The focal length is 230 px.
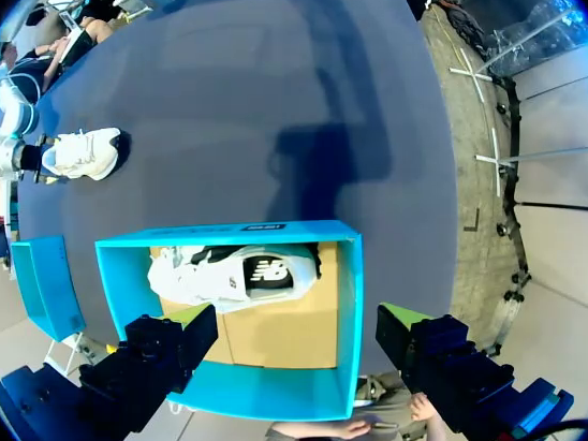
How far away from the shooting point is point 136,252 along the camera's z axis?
1.129 ft

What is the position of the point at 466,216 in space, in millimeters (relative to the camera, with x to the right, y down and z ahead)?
(1024, -26, 1069)

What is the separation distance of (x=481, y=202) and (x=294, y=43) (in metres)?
1.380

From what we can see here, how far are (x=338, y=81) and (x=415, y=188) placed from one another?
9.07 inches

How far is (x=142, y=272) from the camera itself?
35.3 cm

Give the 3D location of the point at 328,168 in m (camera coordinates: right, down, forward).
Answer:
(0.056, -0.082, 0.354)

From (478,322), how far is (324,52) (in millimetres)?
1842

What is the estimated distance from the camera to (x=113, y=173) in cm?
38.0

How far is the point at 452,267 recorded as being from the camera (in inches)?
13.98

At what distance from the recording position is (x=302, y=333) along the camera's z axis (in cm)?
37.6

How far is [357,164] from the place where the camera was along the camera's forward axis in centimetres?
35.0

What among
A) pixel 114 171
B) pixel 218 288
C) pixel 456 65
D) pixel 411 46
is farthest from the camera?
pixel 456 65

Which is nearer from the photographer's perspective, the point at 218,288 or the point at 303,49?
the point at 218,288

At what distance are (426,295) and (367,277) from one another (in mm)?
135

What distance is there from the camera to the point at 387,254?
361mm

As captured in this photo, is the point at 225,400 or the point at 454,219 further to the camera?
the point at 454,219

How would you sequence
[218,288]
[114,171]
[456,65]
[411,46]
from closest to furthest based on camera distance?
[218,288] < [411,46] < [114,171] < [456,65]

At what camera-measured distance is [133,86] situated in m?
0.360

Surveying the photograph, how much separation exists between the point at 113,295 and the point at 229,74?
17.15 inches

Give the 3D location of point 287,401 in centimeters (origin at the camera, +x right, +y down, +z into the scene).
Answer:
(-1.3, 30.8, 29.5)

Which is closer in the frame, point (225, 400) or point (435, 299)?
point (225, 400)

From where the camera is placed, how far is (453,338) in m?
0.063

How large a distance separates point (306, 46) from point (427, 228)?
40.2cm
